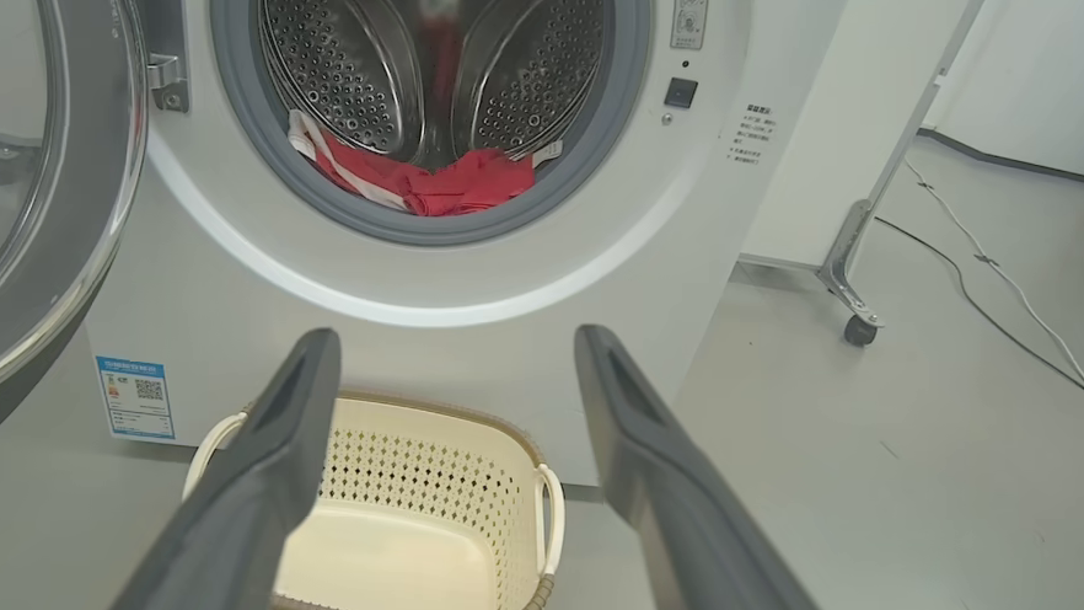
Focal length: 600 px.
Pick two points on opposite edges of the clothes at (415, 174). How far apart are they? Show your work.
Actual span: about 19.2 cm
Edges: (300, 153), (521, 194)
Span in the image = sqrt((521 - 300)^2 + (194 - 153)^2) = 225 px
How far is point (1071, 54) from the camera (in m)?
2.310
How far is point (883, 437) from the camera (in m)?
0.884
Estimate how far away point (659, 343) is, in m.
0.570
